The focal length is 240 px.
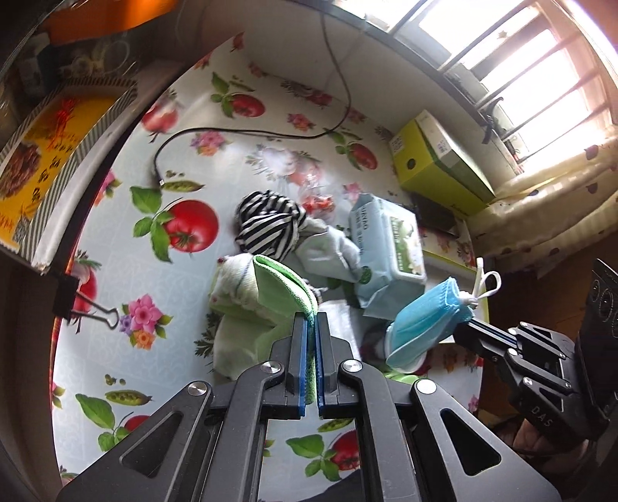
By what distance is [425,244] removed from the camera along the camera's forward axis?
1.425 feet

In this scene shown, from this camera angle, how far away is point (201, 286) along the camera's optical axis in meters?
0.238

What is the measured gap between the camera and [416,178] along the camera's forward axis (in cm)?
43.3

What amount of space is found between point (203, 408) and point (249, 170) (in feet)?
1.013

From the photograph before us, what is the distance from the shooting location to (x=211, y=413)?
0.062 meters

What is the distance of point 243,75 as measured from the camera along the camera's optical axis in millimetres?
358

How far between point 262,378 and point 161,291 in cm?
19.9

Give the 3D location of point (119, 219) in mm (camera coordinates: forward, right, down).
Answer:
(211, -220, -46)

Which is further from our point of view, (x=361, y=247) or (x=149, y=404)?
(x=361, y=247)

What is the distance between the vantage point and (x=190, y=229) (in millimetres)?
250

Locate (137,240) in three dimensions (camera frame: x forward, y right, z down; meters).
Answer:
(0.217, -0.191, -0.021)

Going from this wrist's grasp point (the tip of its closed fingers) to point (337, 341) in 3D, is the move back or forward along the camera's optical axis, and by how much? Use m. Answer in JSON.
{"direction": "back", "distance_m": 0.032}

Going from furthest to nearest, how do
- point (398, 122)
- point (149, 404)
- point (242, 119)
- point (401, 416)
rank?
point (398, 122), point (242, 119), point (149, 404), point (401, 416)

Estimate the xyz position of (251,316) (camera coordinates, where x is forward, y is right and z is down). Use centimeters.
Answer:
(21.8, -5.4, 5.4)

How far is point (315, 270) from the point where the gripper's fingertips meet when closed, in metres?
0.160

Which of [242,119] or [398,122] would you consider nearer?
[242,119]

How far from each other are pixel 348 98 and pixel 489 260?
2.797 ft

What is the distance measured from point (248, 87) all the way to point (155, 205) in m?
0.304

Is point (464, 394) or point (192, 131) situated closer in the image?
point (192, 131)

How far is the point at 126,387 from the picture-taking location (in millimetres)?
164

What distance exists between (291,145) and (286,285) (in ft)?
1.022

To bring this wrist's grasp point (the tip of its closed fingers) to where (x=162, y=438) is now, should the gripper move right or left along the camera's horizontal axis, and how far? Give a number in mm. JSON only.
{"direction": "left", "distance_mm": 43}

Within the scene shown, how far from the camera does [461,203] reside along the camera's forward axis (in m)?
0.491

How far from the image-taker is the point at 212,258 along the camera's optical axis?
0.829ft

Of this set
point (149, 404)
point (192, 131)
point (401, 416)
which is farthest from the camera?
point (192, 131)

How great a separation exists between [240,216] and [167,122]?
0.192 m

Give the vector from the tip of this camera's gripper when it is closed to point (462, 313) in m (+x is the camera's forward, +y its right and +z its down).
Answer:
(0.009, 0.110, 0.004)
